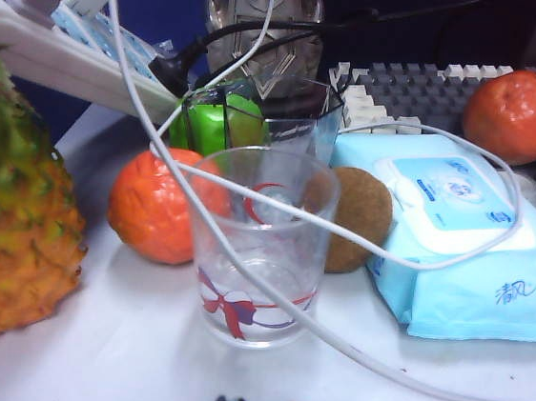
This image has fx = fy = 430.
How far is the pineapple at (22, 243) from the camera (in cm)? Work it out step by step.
Real size: about 12.3 cm
Edge pixels: (22, 98), (22, 325)
Size in the image = 325 - 98 = 227 px
Distance from the camera = focal length * real size / size in the image = 430 * 12.3 / 227 = 23.3 cm
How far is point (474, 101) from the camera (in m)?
0.368
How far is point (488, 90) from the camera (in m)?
0.355
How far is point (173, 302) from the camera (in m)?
0.277
